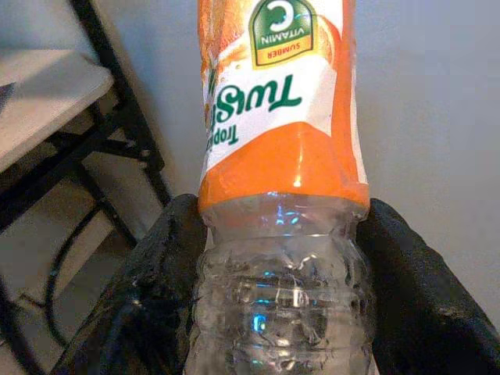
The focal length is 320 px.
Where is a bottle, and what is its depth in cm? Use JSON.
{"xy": [283, 306], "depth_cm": 6.5}
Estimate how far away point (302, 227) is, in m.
0.072
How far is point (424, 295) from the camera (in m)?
0.061
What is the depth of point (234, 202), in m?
0.075
